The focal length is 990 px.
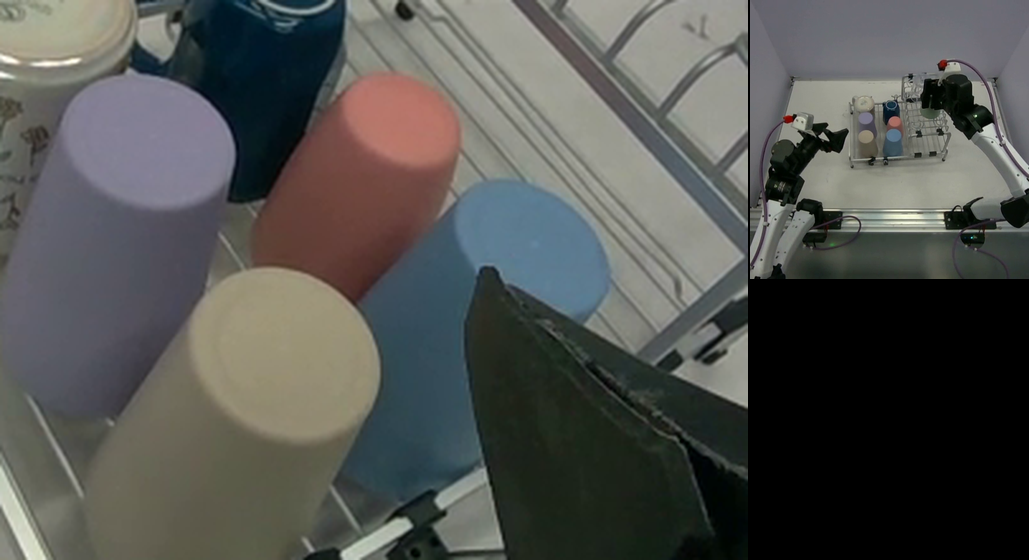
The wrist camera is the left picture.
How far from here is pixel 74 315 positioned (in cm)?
34.9

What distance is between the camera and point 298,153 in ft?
1.417

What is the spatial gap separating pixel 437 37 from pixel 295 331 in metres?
0.427

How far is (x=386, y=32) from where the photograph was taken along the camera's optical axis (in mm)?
667

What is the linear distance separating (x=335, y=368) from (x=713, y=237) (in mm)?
431

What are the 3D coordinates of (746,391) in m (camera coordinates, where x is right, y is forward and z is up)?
(0.209, 0.607, -0.061)

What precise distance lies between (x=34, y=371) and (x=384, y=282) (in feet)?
0.464

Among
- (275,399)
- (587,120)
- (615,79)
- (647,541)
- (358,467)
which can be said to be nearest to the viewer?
(647,541)

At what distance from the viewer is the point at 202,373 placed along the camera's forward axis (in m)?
0.284

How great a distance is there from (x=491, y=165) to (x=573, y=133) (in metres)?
0.078

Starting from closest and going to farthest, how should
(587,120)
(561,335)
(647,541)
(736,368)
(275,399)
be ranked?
(647,541) → (561,335) → (275,399) → (736,368) → (587,120)

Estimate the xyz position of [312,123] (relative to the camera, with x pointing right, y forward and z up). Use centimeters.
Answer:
(-2.9, 45.7, 7.3)

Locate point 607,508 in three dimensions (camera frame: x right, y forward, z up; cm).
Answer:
(2.2, 10.3, -2.2)

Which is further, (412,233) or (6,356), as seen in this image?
(412,233)

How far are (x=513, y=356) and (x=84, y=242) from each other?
224 mm

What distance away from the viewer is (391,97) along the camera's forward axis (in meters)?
0.408

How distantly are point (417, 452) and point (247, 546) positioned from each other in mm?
95

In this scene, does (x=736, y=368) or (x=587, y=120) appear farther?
(x=587, y=120)

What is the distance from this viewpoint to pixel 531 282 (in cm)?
34.7

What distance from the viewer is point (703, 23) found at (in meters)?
0.801

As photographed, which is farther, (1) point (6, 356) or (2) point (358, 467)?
(2) point (358, 467)

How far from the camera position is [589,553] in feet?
0.353

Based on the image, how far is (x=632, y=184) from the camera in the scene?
2.176 feet
